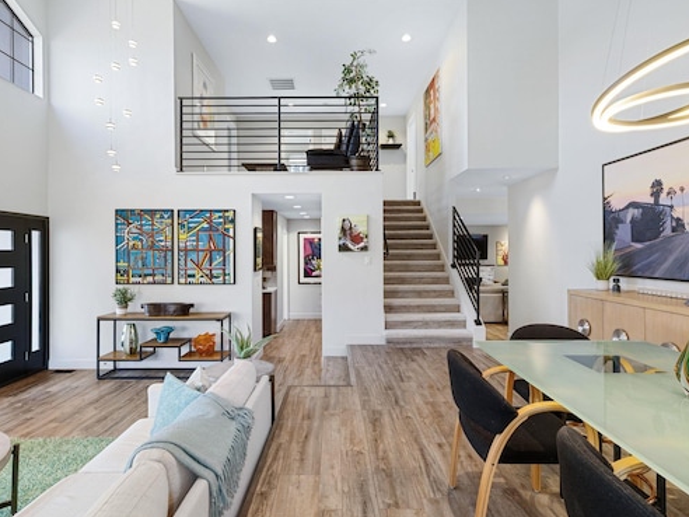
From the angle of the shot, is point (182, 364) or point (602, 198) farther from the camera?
point (182, 364)

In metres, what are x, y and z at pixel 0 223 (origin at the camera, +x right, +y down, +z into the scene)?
(-4.01, -0.41, 4.68)

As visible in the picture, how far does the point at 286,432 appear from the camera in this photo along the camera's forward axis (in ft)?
10.6

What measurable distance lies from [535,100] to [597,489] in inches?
209

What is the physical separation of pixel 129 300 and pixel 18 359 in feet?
4.78

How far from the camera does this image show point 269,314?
7448mm

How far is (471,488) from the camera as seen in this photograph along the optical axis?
246 cm

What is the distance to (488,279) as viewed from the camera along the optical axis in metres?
9.97

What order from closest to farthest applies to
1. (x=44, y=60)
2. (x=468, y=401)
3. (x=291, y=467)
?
(x=468, y=401), (x=291, y=467), (x=44, y=60)

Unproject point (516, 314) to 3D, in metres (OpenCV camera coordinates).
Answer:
(2.77, 0.90, 6.79)

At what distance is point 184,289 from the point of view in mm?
5509

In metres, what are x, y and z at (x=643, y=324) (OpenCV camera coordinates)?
(2.37, 0.52, 3.35)

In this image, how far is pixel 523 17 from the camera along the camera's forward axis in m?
5.34

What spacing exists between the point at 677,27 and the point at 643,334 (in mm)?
2647

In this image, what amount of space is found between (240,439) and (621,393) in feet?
5.65

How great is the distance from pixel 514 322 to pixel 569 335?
4024 millimetres

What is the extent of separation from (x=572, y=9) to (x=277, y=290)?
21.4 ft

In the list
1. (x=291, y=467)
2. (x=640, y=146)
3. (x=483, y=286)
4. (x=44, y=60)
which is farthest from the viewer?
(x=483, y=286)

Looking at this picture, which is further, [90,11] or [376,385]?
[90,11]

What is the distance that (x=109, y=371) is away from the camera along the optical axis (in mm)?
5341

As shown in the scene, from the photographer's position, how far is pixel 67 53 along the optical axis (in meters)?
5.39

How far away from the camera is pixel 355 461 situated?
2772 mm

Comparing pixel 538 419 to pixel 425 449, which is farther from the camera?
pixel 425 449
